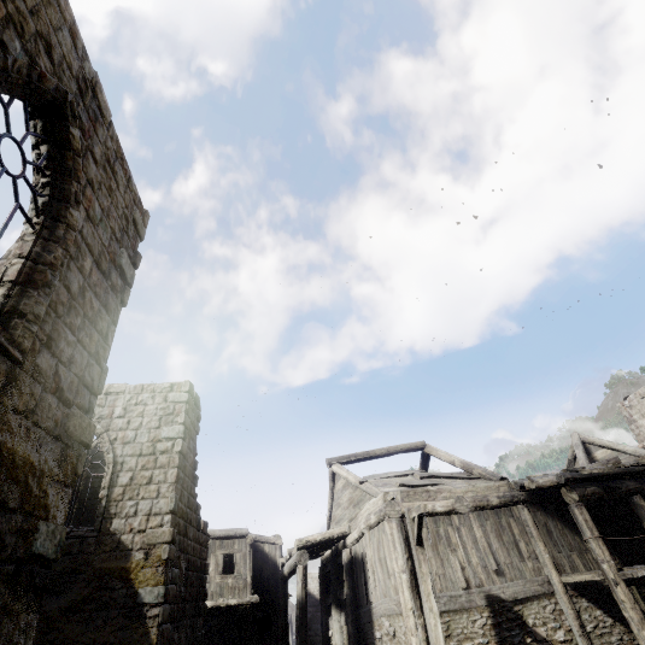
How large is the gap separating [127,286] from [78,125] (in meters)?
2.63

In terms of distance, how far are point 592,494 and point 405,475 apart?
6.04 meters

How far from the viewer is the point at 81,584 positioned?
1003 centimetres

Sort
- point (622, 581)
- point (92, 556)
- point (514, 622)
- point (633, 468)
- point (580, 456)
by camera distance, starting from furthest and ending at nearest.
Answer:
point (580, 456)
point (633, 468)
point (514, 622)
point (622, 581)
point (92, 556)

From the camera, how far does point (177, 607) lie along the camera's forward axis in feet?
37.3

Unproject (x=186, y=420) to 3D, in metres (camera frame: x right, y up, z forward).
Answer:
(-4.56, -3.18, 12.69)

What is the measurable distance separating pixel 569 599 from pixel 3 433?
1565 cm

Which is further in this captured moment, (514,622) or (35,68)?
(514,622)

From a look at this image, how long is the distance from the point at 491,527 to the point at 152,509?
10.9m

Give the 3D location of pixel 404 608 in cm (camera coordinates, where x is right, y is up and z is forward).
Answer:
(223, -793, 1131)

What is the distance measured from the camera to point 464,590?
12.1m

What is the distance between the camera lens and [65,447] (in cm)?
476

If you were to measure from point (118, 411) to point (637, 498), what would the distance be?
661 inches

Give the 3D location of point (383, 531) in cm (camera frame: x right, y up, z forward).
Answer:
(196, -685, 1324)

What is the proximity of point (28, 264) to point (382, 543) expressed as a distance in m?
13.1

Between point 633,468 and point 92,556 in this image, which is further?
point 633,468

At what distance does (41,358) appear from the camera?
4.25m

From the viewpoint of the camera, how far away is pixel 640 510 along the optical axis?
12.7 meters

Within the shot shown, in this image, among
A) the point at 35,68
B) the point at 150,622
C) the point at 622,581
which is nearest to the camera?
the point at 35,68

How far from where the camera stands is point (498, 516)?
13.9m

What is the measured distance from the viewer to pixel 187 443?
12.9m

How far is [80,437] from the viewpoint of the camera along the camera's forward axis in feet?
16.5
